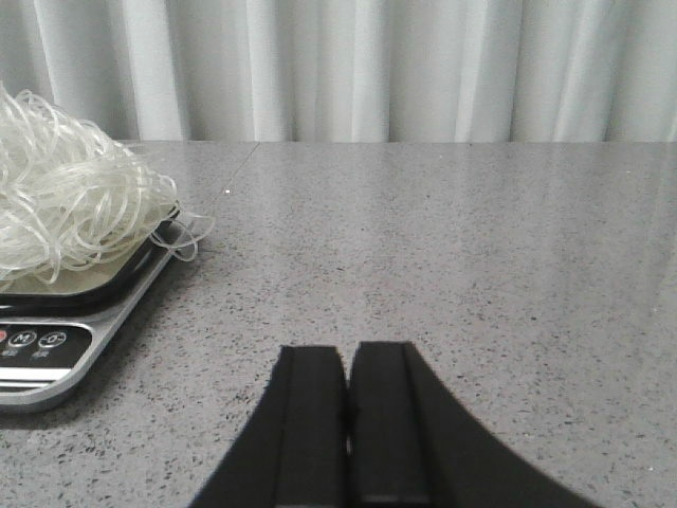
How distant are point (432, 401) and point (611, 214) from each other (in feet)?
1.460

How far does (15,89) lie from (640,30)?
0.825 metres

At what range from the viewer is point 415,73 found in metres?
0.683

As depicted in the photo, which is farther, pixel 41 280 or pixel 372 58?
pixel 372 58

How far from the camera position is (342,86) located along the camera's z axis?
695mm

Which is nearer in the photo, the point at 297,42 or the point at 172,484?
the point at 172,484

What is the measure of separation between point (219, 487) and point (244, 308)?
0.256 m

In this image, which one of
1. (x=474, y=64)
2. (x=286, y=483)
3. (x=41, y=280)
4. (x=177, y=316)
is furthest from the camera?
(x=474, y=64)

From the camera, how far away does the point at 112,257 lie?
30.1 cm

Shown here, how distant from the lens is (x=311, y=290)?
0.340 metres

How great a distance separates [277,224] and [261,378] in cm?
19.8

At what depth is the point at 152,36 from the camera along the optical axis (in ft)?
2.168

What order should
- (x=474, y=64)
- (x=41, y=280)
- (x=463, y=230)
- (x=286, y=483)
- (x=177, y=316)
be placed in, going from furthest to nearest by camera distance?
(x=474, y=64), (x=463, y=230), (x=177, y=316), (x=41, y=280), (x=286, y=483)

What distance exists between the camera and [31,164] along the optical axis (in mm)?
285

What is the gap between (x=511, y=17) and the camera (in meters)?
0.639

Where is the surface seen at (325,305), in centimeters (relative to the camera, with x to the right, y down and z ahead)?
(-0.6, 4.0, 32.4)

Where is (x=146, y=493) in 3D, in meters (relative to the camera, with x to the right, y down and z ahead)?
(-0.072, 0.096, 0.201)

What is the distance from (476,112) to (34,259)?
566 mm

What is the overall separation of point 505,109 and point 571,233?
31.6cm

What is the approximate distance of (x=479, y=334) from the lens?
0.971 feet

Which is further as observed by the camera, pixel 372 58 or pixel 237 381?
pixel 372 58

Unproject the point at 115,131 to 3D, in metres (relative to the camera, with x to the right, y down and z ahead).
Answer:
(-0.313, -0.157, 0.748)

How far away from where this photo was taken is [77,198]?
0.279 metres
